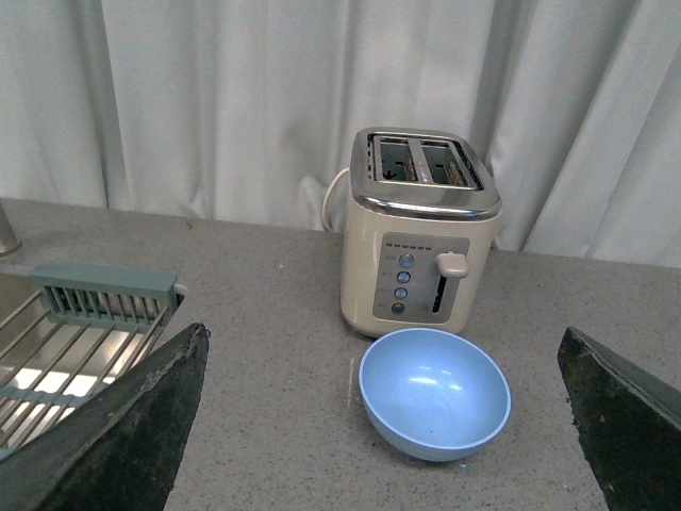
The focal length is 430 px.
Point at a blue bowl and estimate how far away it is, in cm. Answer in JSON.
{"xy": [433, 392], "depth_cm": 43.8}
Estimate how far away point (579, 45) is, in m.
0.527
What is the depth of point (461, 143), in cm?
53.7
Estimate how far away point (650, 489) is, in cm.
7.3
